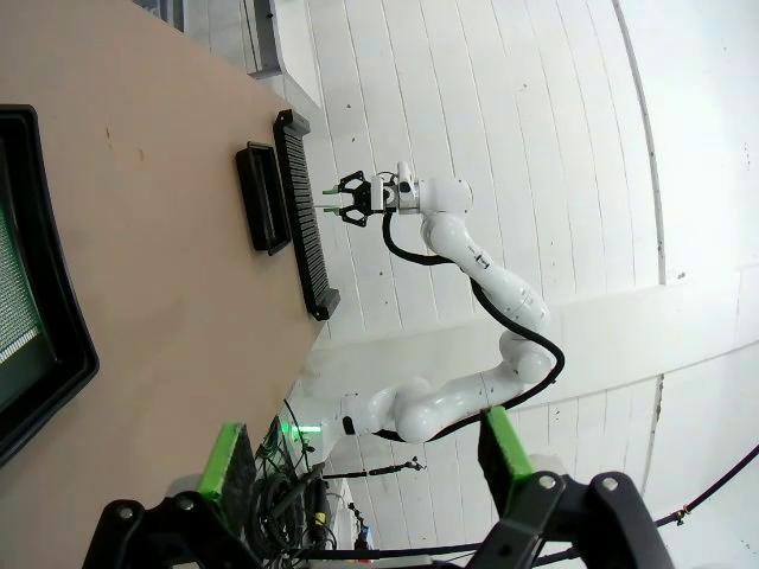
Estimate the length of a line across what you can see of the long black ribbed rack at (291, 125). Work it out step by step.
Real size ≈ 47.8 cm
Edge pixels: (287, 111), (324, 319)
Apparent size = sqrt((324 - 287)^2 + (319 - 111)^2) = 211 px
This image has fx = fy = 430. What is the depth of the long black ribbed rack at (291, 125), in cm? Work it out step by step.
Depth = focal length * real size / apparent size = 430 * 47.8 / 211 = 97.4 cm
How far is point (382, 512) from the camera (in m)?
2.547
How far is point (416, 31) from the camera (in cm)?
190.7
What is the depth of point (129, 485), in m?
0.288
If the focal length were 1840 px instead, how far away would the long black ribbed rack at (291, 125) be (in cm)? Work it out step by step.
Depth = focal length * real size / apparent size = 1840 * 47.8 / 211 = 416.8 cm
